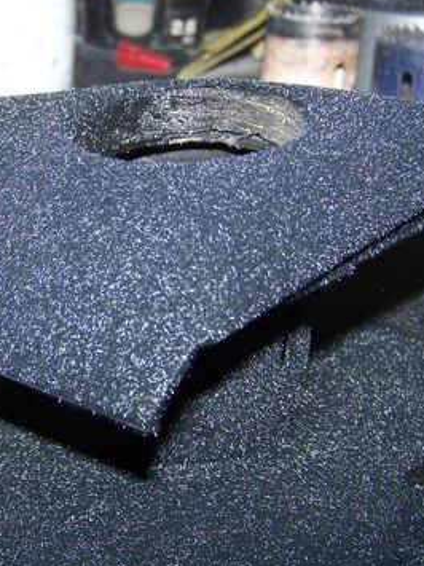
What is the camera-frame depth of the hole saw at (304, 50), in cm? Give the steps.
Opposite edges: (263, 41), (359, 51)
Actual size parallel to the image plane ≈ 5.4 cm
Size in pixels = sqrt((359 - 263)^2 + (51 - 41)^2) = 97 px
Focal length ≈ 1120 px
Depth = focal length * actual size / size in pixels = 1120 * 5.4 / 97 = 62.4 cm
